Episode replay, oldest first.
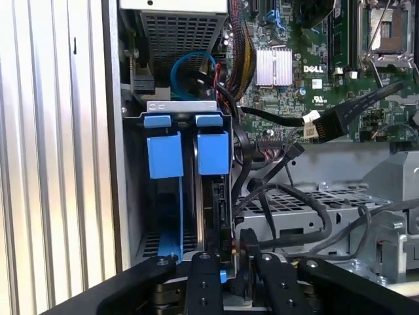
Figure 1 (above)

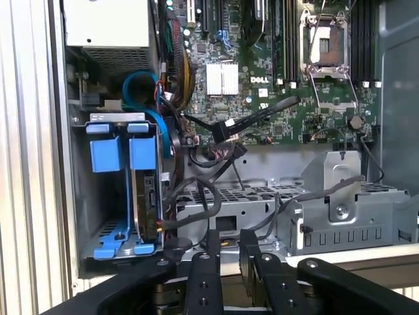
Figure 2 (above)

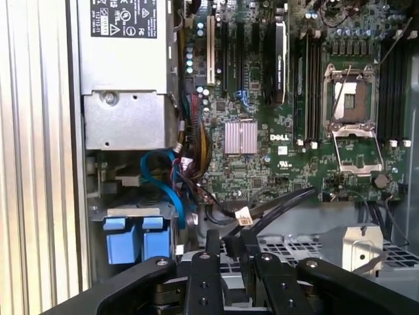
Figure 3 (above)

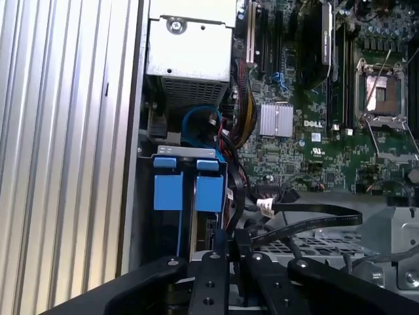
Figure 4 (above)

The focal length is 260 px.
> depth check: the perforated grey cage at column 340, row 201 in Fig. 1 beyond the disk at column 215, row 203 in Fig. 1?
Yes.
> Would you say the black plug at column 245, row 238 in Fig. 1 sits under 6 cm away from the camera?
No.
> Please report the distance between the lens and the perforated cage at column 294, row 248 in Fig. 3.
35.9 cm.
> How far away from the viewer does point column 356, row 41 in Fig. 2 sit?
37.9 cm.
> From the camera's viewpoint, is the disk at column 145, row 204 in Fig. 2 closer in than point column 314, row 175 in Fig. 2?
Yes.
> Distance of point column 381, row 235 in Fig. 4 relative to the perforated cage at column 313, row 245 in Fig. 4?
7.2 cm.
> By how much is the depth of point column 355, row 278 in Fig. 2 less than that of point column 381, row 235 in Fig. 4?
18.2 cm.
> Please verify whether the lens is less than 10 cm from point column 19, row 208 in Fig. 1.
No.
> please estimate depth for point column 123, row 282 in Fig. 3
9.6 cm.
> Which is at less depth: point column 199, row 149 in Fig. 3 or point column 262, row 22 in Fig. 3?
Point column 199, row 149 in Fig. 3.
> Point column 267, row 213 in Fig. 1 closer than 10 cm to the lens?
No.
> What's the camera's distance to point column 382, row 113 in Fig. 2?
39.1 cm.
